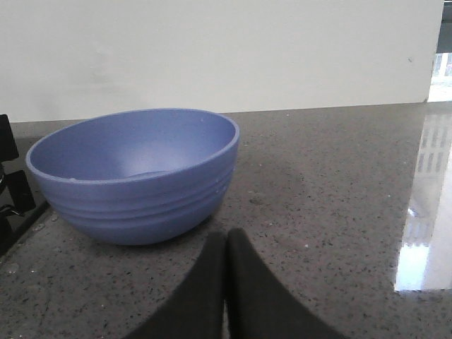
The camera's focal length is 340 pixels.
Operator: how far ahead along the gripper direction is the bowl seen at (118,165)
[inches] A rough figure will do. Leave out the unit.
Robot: 8
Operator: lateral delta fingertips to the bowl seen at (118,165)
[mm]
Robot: 99 left
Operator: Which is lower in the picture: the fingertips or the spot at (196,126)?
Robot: the fingertips
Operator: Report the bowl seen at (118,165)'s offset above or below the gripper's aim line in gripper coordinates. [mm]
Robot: 43 down
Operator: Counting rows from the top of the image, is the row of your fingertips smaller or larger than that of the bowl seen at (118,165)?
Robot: larger
